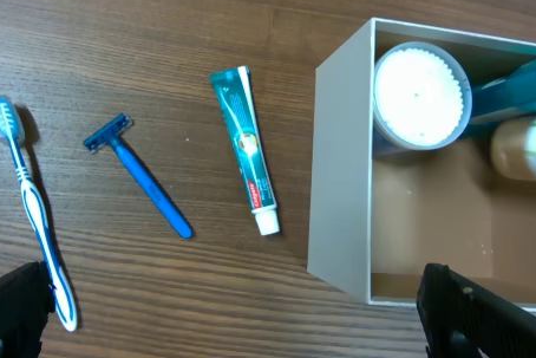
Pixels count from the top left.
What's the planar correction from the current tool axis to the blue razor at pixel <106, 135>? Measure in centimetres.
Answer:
left: 10.3 centimetres; down: 5.4 centimetres
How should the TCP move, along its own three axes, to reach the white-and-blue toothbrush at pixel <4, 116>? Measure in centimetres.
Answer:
left: 17.3 centimetres; down: 3.3 centimetres; forward: 19.4 centimetres
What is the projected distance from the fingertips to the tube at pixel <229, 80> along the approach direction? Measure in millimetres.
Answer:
approx. 252 millimetres
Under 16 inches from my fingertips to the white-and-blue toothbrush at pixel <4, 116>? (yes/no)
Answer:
yes
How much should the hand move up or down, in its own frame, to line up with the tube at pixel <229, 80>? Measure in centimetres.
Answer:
down: 2.3 centimetres
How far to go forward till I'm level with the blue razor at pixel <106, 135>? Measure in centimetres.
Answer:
approx. 20.7 centimetres
